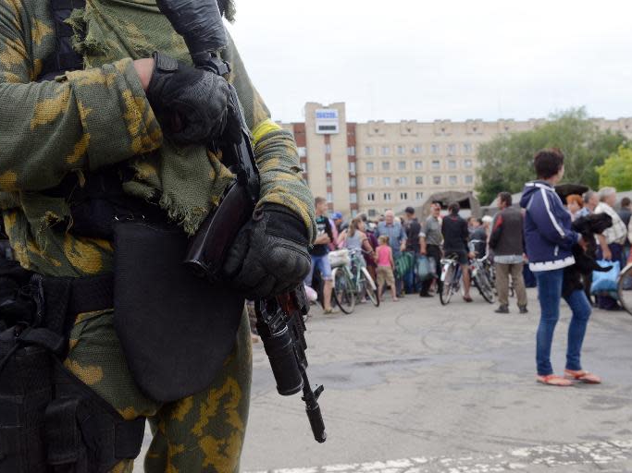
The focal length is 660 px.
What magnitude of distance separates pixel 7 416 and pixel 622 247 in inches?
485

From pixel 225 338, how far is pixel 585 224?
17.8 ft

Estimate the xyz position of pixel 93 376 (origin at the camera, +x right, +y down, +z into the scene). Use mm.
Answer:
(-452, 285, 1345)

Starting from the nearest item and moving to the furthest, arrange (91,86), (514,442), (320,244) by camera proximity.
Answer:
(91,86) → (514,442) → (320,244)

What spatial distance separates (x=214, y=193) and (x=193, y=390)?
0.43 metres

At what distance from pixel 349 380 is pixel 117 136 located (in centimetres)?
475

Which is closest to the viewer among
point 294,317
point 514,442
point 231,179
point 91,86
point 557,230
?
point 91,86

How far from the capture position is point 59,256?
1.37 meters

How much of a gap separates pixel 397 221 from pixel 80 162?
1396cm

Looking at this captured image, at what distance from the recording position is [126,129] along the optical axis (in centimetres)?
126

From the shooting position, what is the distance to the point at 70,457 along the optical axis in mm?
1266

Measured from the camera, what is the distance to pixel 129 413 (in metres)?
1.38

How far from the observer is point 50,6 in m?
1.40

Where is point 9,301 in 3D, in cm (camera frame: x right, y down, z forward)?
(-63, 13, 136)

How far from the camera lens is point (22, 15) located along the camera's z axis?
4.45 feet

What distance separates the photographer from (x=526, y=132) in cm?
6169

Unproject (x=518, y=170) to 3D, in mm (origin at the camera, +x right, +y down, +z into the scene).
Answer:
(18374, -6000, 60212)

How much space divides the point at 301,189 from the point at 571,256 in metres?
4.38

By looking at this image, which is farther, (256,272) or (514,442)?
(514,442)

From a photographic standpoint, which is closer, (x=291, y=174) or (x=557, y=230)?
(x=291, y=174)

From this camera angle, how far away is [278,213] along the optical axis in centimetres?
142

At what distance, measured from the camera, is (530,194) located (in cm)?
583

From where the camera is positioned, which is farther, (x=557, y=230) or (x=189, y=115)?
(x=557, y=230)
